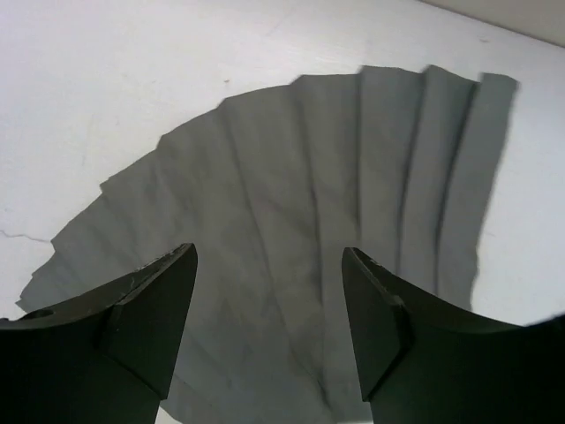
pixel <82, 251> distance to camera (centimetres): 41
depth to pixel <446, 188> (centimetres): 41
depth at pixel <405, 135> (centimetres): 41
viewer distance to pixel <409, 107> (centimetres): 41
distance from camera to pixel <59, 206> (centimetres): 41
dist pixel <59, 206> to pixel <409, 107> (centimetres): 44
